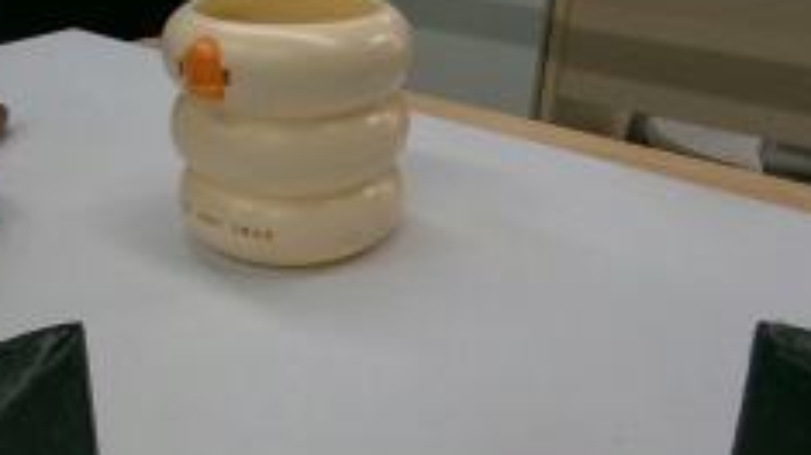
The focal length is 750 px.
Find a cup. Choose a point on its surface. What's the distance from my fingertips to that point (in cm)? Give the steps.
Where the fingertips would meet: at (406, 352), depth ≈ 11.2 cm
Cup: at (284, 56), depth ≈ 27.2 cm
Ahead = object depth − fingertip depth = 27.2 − 11.2 = 16.0 cm
Right of the fingertips ≈ -3.1 cm
Down from the fingertips ≈ -9.8 cm
Straight-line distance = √(ahead² + right² + down²) = √(16.0² + (-3.1)² + (-9.8)²) = 19.0 cm
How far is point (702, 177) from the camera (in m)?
0.459
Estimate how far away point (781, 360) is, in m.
0.086
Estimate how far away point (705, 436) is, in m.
0.237
